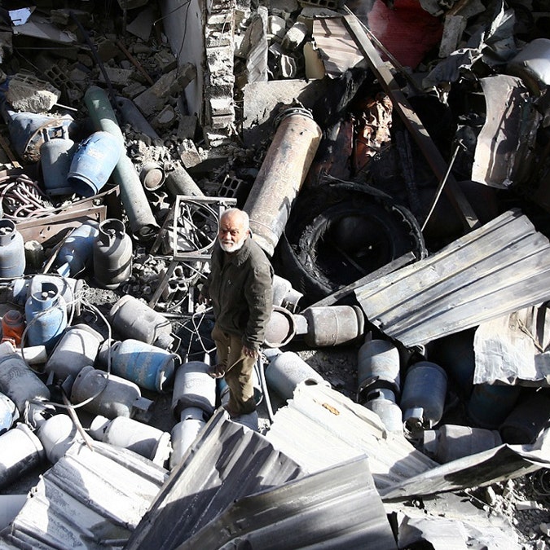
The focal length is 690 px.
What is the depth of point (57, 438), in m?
4.84
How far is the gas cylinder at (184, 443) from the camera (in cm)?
484.0
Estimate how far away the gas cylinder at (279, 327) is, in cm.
578.1
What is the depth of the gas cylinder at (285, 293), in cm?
620.7
